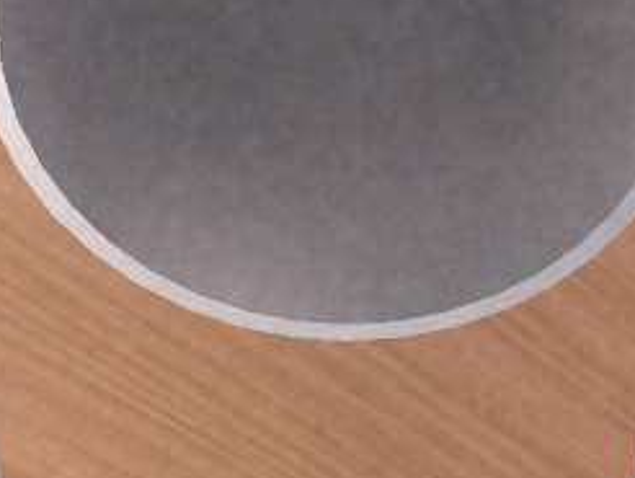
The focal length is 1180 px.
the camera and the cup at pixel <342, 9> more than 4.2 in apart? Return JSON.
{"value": true}

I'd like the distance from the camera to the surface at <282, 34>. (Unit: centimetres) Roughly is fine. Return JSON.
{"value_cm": 21}

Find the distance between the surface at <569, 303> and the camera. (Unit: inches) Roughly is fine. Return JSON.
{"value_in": 12}

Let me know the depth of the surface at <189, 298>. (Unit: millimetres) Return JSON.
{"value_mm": 161}

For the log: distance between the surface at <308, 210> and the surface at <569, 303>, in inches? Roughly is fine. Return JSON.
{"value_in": 5}

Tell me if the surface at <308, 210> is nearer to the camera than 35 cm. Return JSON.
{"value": true}

